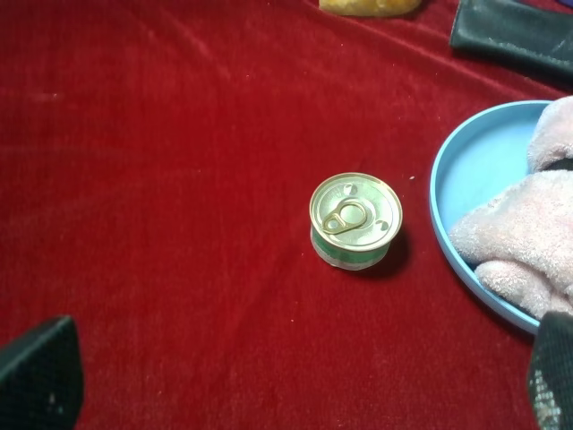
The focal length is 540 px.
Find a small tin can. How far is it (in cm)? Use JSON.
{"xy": [354, 210], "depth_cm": 39.5}
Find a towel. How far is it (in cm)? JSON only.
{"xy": [516, 236], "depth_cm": 36.9}
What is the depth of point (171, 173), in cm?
46.5
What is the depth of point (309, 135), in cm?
48.8
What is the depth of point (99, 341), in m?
0.384
